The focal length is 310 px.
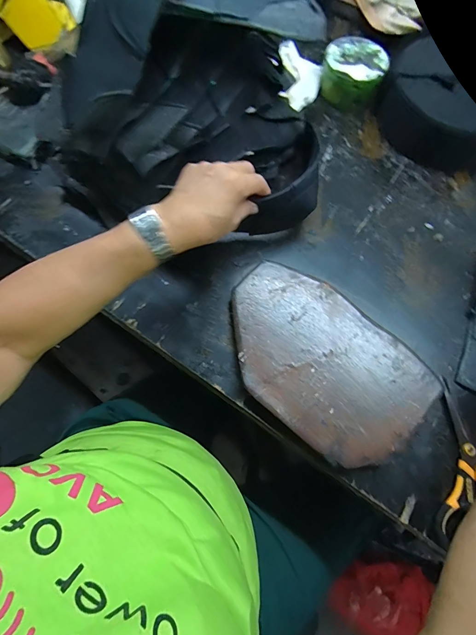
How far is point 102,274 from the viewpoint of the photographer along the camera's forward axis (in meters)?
0.30

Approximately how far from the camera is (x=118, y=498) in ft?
0.80

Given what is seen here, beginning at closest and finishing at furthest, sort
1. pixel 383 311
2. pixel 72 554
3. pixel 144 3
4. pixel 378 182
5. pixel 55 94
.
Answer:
pixel 72 554
pixel 144 3
pixel 55 94
pixel 383 311
pixel 378 182

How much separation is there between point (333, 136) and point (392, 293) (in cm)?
28.8

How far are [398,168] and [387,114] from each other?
4.06 inches

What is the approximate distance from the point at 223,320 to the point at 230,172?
0.596 ft

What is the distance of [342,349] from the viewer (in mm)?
385

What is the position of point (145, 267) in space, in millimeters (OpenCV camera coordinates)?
(-94, -51, 318)

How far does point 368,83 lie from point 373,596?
1066mm

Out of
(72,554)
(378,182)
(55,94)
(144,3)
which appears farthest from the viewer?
(378,182)

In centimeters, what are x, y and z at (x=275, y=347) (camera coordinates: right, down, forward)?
(4.6, 3.7, 38.5)

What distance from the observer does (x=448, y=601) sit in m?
0.26

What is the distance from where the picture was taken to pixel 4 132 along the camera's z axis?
498mm

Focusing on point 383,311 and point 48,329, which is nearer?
point 48,329

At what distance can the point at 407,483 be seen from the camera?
0.35 meters

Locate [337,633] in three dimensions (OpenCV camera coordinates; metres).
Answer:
(0.270, 0.859, 0.848)

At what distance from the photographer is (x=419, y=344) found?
416 mm

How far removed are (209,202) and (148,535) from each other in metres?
0.29

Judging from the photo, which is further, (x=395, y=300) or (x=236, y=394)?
(x=395, y=300)

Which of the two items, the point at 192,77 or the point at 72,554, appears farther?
the point at 192,77

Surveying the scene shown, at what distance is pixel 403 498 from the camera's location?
0.35 m

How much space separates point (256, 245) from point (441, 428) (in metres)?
0.33

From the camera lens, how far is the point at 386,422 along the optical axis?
0.36 m
